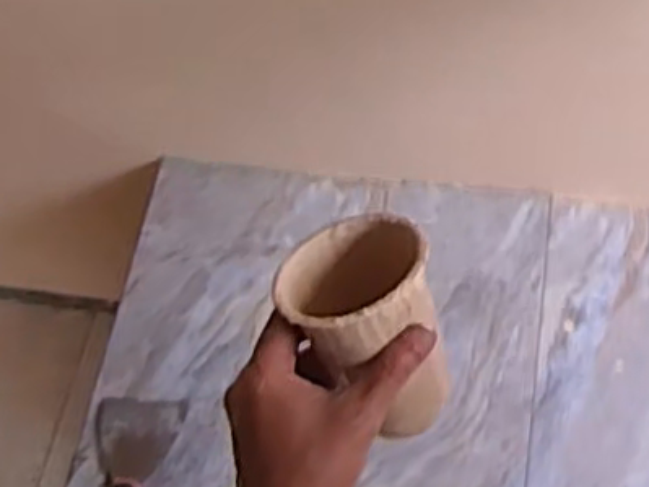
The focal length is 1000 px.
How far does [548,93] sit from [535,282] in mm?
233

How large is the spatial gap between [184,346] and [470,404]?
342 millimetres

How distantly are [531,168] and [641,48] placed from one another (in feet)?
0.66

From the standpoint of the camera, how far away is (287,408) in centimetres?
55.3

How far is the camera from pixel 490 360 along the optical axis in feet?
3.73

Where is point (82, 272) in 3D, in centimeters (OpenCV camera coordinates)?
(-48.8, 5.4, 215.5)

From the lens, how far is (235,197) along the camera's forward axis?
4.190 ft

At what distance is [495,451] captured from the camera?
109.4 centimetres

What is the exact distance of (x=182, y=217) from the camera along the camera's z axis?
50.25 inches

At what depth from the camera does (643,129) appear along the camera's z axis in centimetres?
116.1

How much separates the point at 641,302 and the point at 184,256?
55.2cm

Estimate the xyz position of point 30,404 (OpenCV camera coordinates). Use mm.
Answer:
(-503, 274, 1865)

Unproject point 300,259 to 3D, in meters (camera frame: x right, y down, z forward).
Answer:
(-0.012, 0.009, 0.594)

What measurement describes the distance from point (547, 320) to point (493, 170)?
0.705 feet

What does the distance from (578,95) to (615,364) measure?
1.059ft

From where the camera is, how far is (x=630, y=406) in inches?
42.96

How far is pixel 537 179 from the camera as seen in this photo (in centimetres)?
122.9

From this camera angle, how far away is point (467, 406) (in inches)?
44.12
